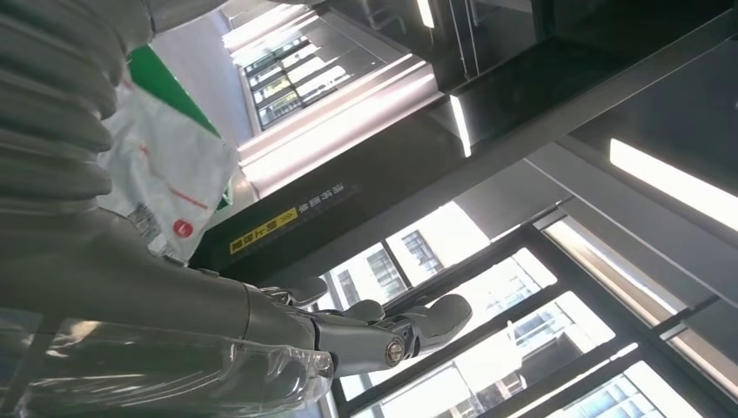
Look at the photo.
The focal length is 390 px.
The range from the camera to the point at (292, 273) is 39 cm.
